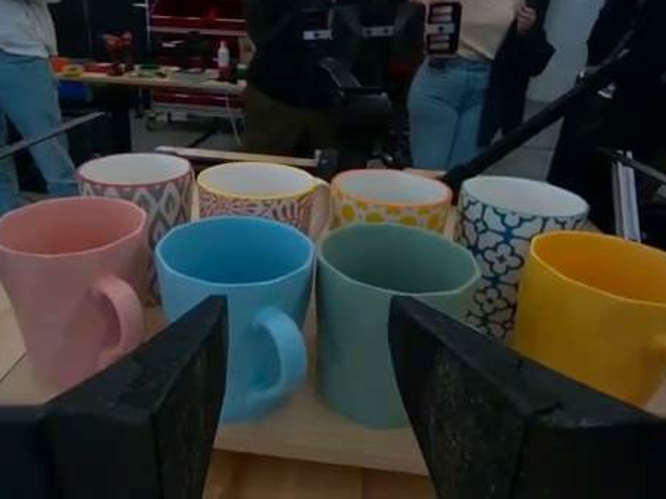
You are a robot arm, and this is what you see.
Along the approach vector, what's the offset from the TCP to the patterned white mug at (513, 209)?
That'd be 213 millimeters.
What is the remaining forward travel for the fingers to reach the pink ceramic mug at (91, 284)?
146 millimeters or so.
my fingertips and the teal green mug at (385, 261): how far apart?
That's about 212 millimeters.
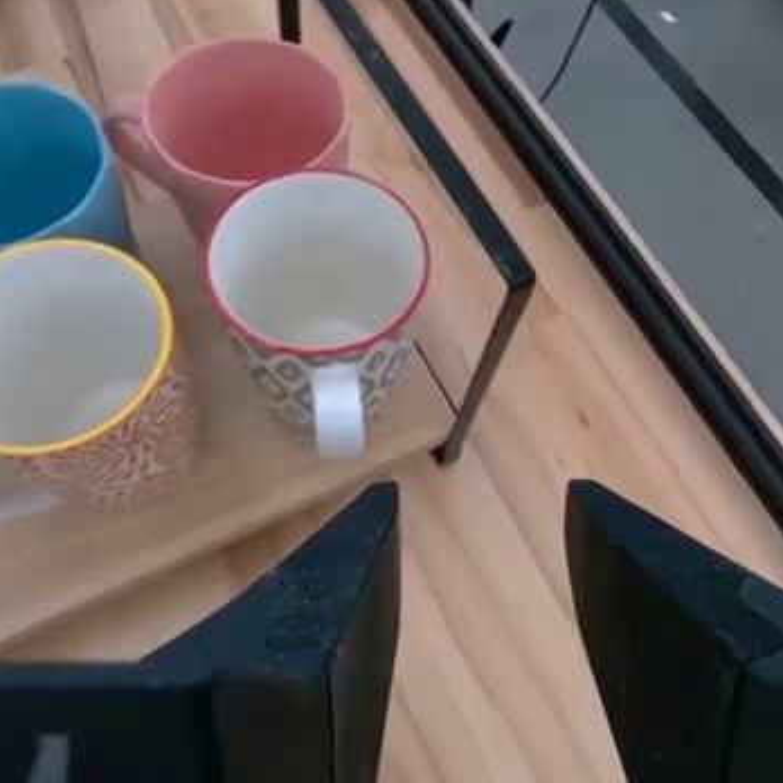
Along the approach vector, what's the offset from the TCP to the handle at (340, 421)?
That'd be 142 millimeters.
What is the remaining forward travel for the fingers to reach the patterned white mug at (320, 262)?
208 millimeters or so.
my fingertips and the pink mug at (239, 111): how far apart?
That's about 300 millimeters.
